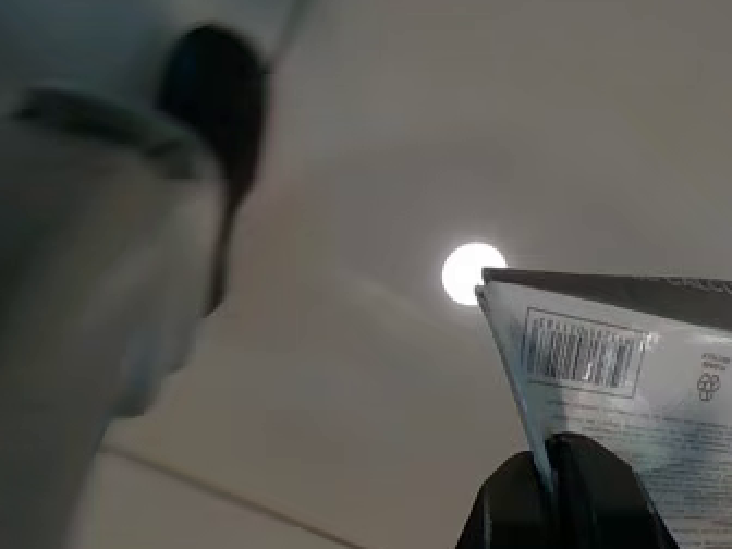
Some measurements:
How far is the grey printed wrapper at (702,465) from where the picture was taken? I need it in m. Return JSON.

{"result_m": 0.138}

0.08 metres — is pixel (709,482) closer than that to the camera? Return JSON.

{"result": false}

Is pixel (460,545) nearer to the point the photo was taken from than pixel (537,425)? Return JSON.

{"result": true}

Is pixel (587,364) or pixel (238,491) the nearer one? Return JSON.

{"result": "pixel (587,364)"}

